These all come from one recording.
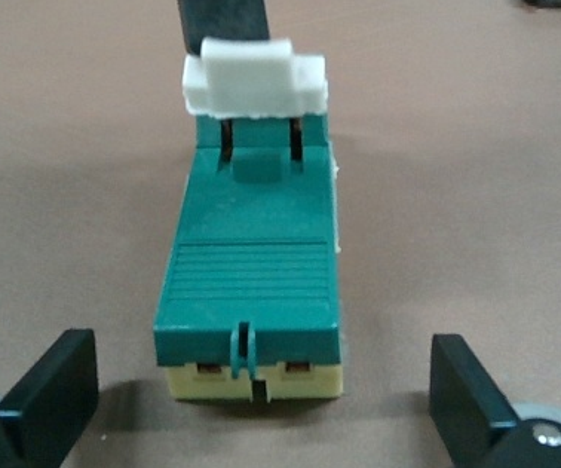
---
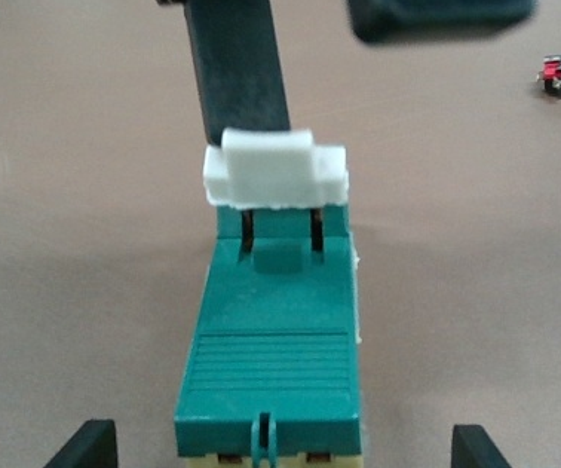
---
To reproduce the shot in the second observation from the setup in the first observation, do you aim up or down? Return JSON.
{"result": "up"}

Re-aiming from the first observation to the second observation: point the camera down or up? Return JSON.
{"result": "up"}

